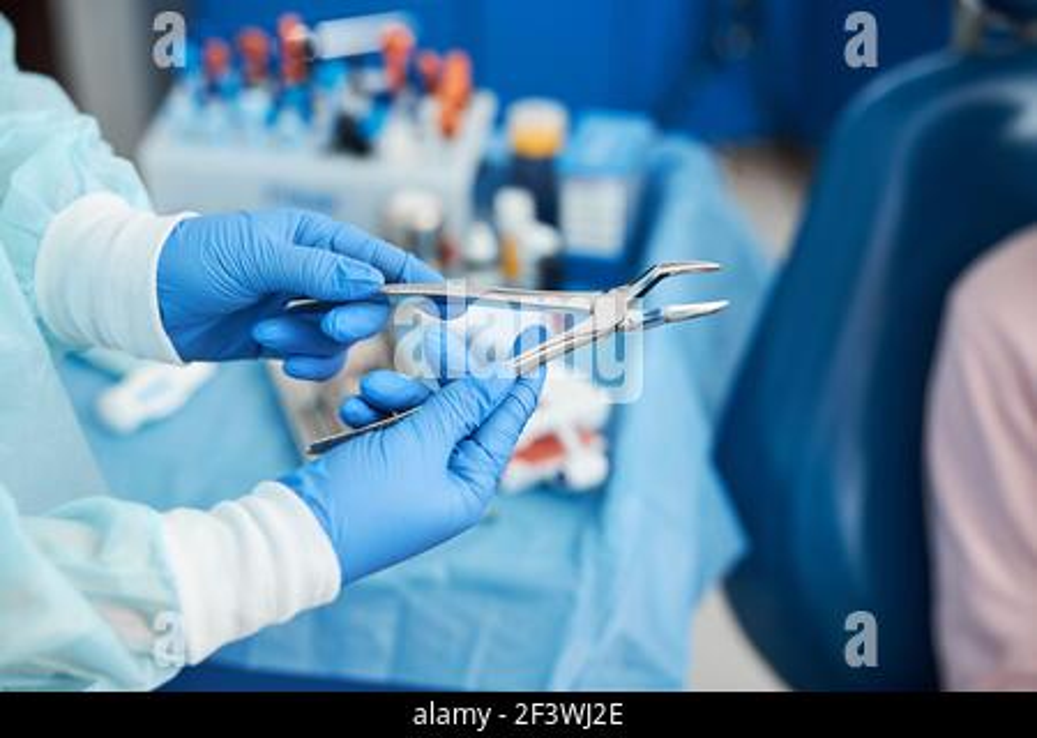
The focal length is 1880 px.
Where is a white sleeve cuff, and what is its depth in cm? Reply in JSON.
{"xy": [247, 566], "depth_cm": 72.4}
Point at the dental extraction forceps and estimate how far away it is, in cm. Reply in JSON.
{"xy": [561, 344], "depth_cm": 76.8}
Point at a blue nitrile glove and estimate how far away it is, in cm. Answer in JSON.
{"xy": [268, 275], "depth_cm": 78.2}
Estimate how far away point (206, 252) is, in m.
0.78
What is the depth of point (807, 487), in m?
1.11
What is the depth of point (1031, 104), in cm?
103.8
